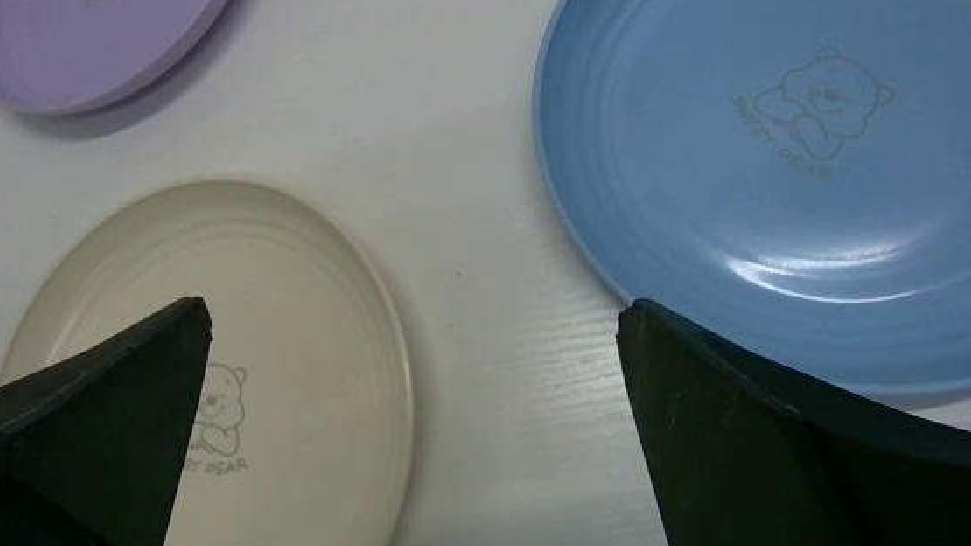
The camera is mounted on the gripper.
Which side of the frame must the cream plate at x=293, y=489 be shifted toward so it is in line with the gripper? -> right
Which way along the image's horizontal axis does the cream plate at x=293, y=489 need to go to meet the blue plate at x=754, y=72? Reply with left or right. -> right
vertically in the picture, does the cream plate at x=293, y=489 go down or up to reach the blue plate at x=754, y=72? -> up
